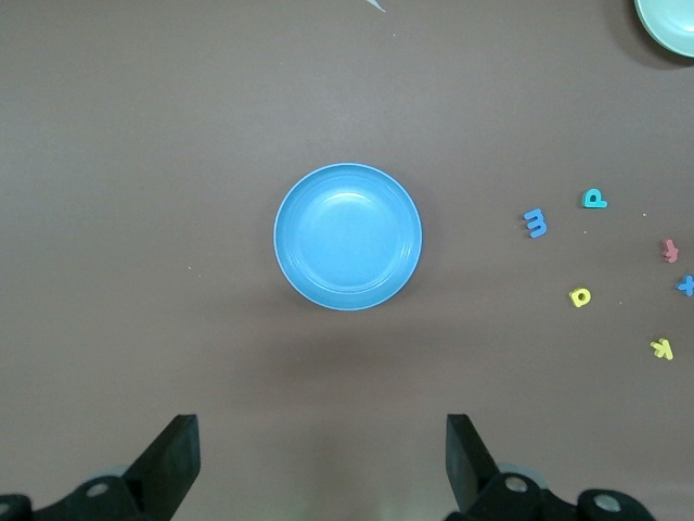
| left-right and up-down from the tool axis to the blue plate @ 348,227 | right: 0.3 inches, up: 3.0 inches |
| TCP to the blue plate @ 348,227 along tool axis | 16.6 inches |
